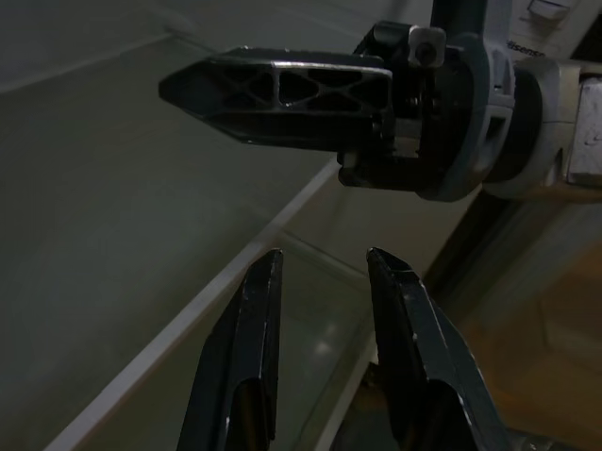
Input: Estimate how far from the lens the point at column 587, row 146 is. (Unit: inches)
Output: Roughly 5.3 inches
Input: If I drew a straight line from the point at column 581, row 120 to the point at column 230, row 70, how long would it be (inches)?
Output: Roughly 4.7 inches
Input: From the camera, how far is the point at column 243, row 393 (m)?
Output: Roughly 0.069 metres
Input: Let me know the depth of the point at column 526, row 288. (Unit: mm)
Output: Roughly 422 millimetres
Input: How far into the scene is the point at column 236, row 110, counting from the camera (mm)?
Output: Roughly 116 millimetres
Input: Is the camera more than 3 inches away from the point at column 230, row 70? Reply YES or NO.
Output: YES
